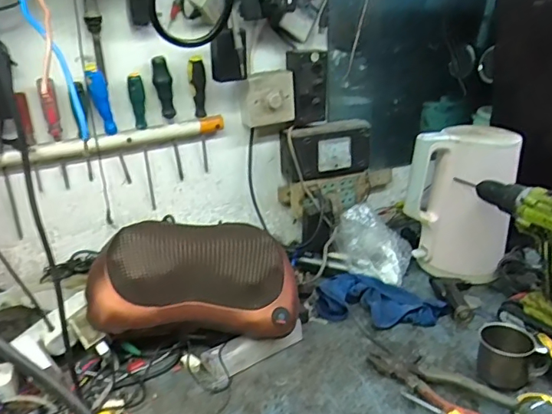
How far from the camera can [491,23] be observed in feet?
3.622

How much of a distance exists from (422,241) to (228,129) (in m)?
0.414

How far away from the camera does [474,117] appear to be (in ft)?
3.721

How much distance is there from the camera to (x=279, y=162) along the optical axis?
97.2 cm

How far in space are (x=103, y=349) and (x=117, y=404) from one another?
0.271 feet

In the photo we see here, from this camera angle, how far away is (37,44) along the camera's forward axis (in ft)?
2.346

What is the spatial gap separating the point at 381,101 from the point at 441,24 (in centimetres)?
18.2

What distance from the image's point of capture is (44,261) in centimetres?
82.6

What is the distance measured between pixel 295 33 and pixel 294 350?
1.737 feet

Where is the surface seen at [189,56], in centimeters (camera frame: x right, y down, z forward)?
(-13.8, -24.1, 80.5)

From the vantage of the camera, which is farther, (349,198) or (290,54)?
(349,198)

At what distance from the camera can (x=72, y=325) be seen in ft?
2.330

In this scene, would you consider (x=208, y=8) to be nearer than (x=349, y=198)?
Yes

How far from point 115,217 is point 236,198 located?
0.225 metres

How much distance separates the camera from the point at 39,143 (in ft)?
2.517

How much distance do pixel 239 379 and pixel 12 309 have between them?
13.97 inches

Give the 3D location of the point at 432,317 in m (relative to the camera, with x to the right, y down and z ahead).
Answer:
(0.250, 0.176, 0.802)

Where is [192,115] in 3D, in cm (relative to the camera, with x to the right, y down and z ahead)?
(-14.2, -15.5, 85.2)

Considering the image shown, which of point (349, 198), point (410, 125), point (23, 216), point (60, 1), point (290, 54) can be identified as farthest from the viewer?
point (410, 125)

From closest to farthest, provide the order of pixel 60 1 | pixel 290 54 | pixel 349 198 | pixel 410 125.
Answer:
pixel 60 1 < pixel 290 54 < pixel 349 198 < pixel 410 125

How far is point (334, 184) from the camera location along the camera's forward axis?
0.981 metres

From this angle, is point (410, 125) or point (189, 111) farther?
point (410, 125)

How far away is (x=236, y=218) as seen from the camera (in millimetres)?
970
